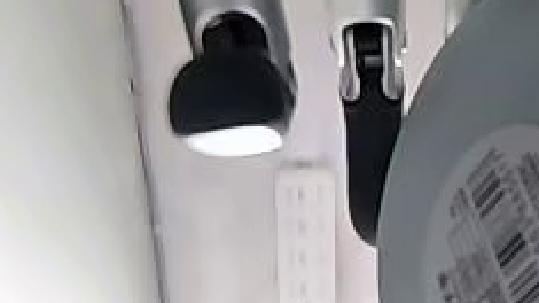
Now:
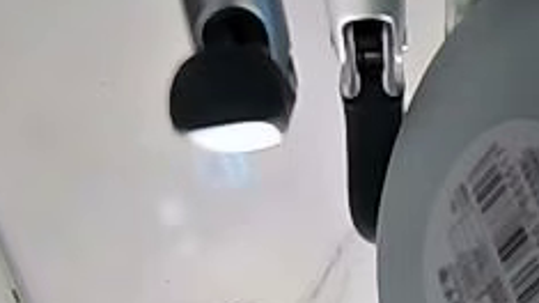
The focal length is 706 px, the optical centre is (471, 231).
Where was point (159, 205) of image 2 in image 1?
hidden
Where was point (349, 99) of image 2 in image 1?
on the gripper
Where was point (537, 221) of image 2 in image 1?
moved
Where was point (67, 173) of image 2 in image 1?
out of view
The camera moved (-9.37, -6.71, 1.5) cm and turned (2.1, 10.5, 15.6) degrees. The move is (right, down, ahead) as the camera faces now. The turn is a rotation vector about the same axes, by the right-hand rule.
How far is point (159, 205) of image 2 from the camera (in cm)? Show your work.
Match in image 1: hidden, so can't triangulate
Depth by eye: about 73.4 cm
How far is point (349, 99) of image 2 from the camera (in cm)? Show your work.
Match in image 1: it moves with the camera, so can't triangulate
Depth by eye: about 15.2 cm
